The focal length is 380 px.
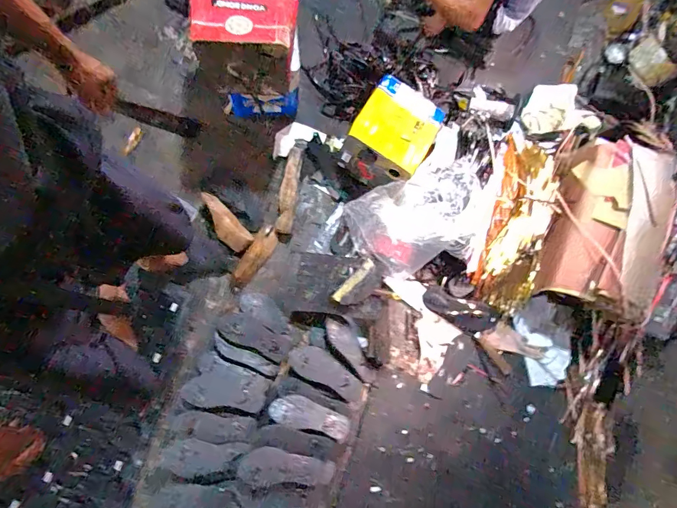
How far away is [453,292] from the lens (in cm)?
129.1

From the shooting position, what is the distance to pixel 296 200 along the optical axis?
1.357 metres

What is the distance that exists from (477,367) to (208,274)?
947 mm

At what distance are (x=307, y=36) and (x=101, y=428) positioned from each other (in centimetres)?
149.4

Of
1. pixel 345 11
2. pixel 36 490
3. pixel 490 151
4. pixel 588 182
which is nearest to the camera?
pixel 36 490

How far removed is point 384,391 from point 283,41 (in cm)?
106.0

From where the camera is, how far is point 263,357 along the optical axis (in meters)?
1.200

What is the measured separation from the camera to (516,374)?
1.296 metres

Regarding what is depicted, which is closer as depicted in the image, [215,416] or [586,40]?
[215,416]

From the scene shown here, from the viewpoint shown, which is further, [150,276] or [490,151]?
[490,151]

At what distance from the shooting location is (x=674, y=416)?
1181 millimetres

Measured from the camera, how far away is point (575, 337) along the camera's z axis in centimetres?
131.5

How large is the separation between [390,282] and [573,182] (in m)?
0.699

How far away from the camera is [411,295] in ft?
4.269

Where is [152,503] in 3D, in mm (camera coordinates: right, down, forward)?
(-526, 706, 1079)

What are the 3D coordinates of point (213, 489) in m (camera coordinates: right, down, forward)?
(-0.353, 0.668, 1.079)

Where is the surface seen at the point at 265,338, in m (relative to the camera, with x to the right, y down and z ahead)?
(-0.231, 0.269, 1.211)

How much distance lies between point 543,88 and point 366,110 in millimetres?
780

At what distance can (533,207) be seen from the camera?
1.301 m

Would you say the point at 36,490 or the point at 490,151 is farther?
the point at 490,151

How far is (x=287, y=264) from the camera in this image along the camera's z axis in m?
1.245

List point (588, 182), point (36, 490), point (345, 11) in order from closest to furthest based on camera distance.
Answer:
point (36, 490), point (588, 182), point (345, 11)

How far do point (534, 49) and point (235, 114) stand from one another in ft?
4.033
